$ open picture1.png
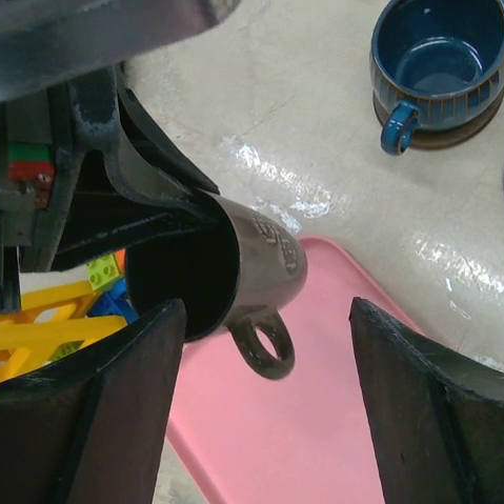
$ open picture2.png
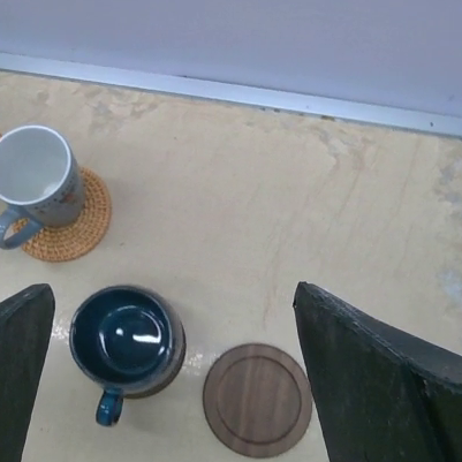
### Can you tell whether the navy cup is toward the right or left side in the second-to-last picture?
right

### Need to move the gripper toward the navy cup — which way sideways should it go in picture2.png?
left

